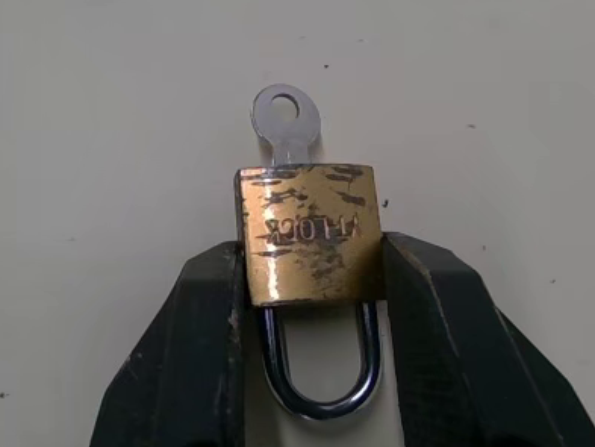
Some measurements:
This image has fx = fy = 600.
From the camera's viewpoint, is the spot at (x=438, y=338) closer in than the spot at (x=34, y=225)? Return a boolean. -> True
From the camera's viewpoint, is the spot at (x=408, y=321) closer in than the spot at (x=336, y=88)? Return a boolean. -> True
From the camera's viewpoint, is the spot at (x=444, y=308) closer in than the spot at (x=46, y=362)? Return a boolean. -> True
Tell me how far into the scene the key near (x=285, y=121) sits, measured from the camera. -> 11.1 cm.
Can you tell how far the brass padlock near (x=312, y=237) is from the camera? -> 10.0 cm.
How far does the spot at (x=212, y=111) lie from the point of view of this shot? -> 11.3 cm.
